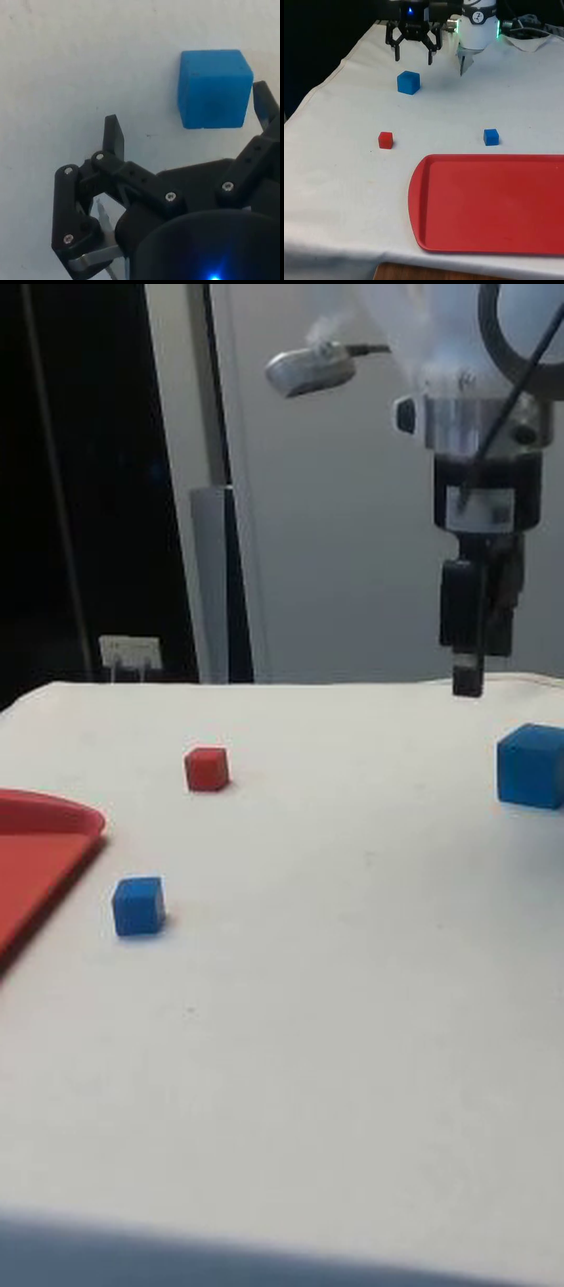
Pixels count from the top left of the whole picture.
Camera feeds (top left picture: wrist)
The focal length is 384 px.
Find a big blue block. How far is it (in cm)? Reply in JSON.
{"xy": [214, 89], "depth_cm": 28.7}
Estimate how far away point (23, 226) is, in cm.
44.8
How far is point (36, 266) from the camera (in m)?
0.493
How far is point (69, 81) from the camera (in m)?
0.340
